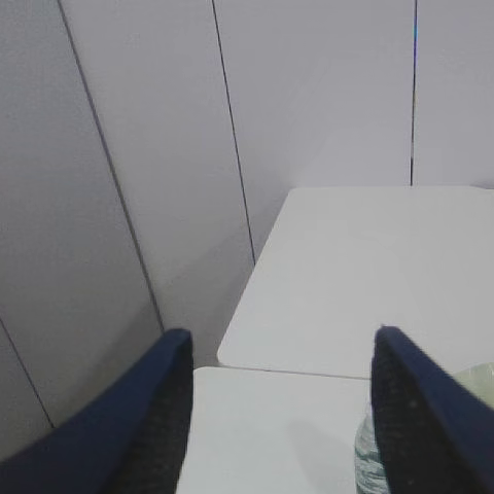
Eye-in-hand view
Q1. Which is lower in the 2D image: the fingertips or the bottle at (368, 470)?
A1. The bottle at (368, 470) is lower in the 2D image.

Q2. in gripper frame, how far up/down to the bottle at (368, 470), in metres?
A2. Shift 0.277 metres down.

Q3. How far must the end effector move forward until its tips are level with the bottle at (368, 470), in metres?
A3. About 0.233 metres along the axis.

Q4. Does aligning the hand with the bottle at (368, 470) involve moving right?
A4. Yes

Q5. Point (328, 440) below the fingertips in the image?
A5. Yes.

